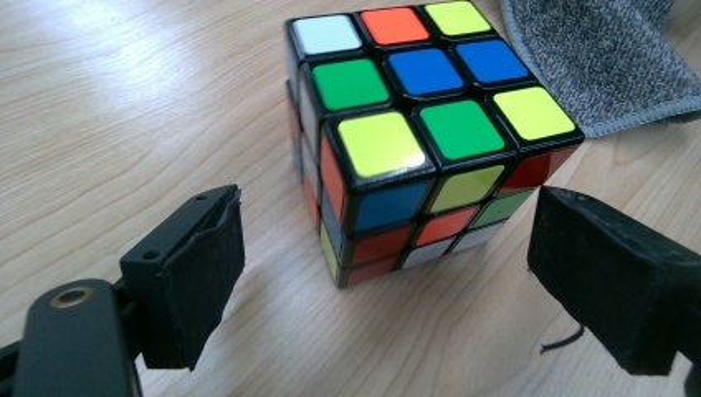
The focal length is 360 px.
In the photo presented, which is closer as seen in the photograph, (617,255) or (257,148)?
(617,255)

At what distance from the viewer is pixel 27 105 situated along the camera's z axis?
143 mm

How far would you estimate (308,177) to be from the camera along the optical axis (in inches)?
4.36

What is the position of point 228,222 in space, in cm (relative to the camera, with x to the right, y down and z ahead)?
(-2.8, 0.5, 8.3)

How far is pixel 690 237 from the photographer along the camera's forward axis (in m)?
0.135

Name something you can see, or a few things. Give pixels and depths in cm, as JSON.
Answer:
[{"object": "cube", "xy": [422, 139], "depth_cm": 7.5}]

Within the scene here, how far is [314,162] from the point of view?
0.308 feet

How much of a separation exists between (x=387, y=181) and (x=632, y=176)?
136 mm

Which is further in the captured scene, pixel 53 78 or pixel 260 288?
pixel 53 78

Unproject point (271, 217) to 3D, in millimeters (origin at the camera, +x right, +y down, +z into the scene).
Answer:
(-27, 7, 125)

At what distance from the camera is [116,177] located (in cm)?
12.9

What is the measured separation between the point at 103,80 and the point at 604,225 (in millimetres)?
187

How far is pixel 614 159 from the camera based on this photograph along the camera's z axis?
15.3cm

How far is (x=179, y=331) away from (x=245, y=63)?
0.134m

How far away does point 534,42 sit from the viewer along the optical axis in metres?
0.182

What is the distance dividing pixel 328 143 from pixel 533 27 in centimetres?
16.7

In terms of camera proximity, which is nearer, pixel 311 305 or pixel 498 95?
pixel 498 95

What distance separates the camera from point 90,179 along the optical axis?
0.419 ft
